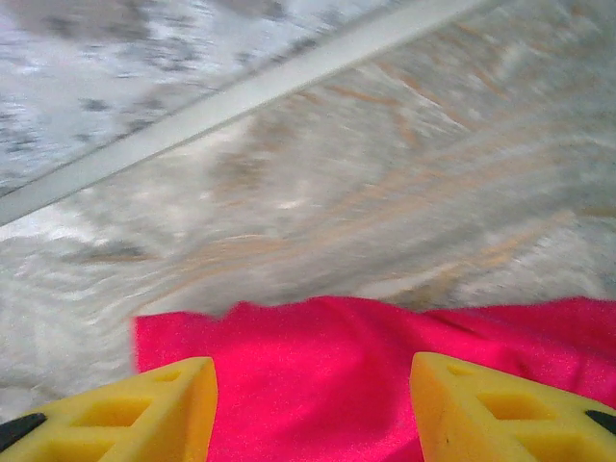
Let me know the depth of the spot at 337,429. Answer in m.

0.13

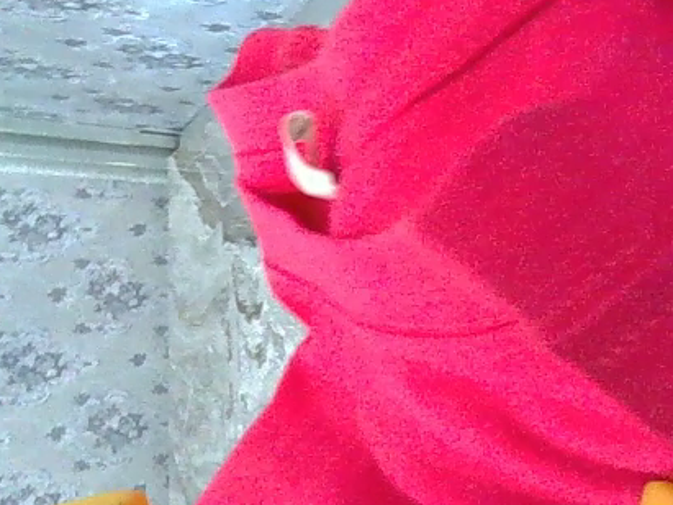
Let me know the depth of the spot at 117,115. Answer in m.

0.51

